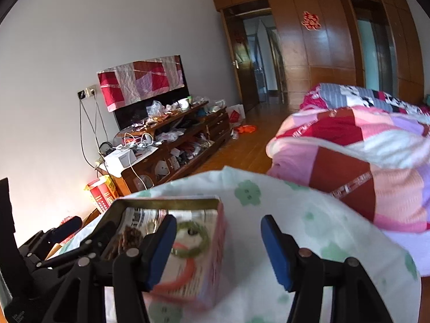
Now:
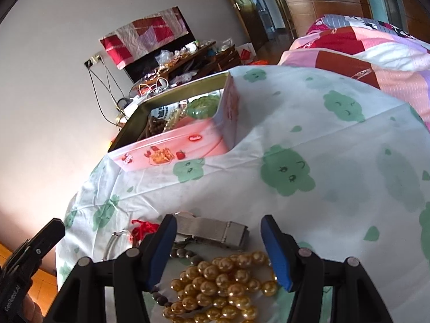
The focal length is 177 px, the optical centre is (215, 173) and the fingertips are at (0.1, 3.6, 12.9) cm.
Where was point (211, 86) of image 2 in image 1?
[196, 205]
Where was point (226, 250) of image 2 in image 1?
out of view
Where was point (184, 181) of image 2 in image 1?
out of view
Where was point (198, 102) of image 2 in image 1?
[179, 226]
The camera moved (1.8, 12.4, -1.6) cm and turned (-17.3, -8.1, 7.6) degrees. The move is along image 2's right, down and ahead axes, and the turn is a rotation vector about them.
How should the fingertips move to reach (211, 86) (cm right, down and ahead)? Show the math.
Match in image 1: (196, 205)
Lens distortion: too large to triangulate
Estimated depth ≈ 28.7 cm
Right of the camera ≈ -0.8 cm
Down from the camera ≈ -15.5 cm
Offset = (right, down, depth) - fingertips = (-0.8, -15.5, 28.7) - (0.1, 3.6, 12.9) = (-0.9, -19.1, 15.8) cm
Is that point where the fingertips would close? no
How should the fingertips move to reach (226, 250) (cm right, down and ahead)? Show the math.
Match in image 1: out of view, so can't triangulate
Estimated depth ≈ 12.9 cm
Right of the camera ≈ 0.8 cm
Down from the camera ≈ 6.1 cm
Offset = (right, down, depth) - fingertips = (0.8, 6.1, 12.9) - (0.1, 3.6, 12.9) = (0.7, 2.5, 0.0) cm
Is that point where the fingertips would close? no
